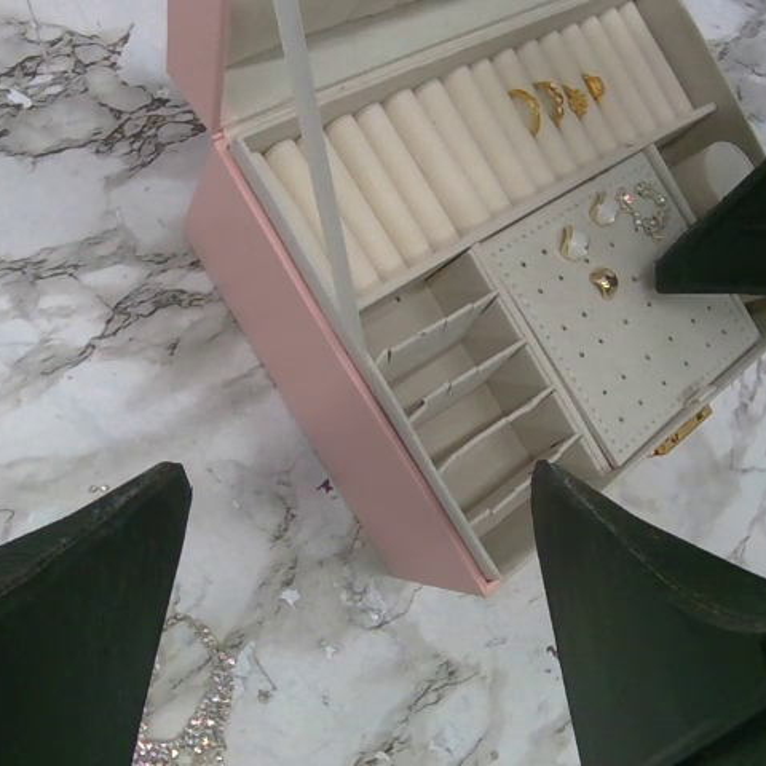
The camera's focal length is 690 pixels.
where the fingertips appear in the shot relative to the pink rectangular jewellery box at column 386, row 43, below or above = below
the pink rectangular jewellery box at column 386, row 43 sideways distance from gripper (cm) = right by 0.7
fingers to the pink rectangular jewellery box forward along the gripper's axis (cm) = 16.8
